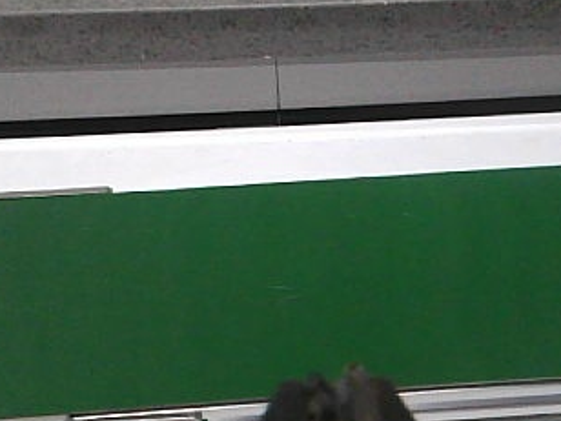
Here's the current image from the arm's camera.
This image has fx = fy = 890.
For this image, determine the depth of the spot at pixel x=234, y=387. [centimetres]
37.6 cm.
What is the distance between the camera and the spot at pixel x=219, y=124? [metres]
0.660 m.
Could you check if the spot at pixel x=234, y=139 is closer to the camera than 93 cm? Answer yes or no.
Yes.
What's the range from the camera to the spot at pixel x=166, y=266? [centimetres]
43.8 cm.
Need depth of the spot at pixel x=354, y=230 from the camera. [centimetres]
45.2 cm.
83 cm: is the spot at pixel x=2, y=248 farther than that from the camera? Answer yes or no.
No.
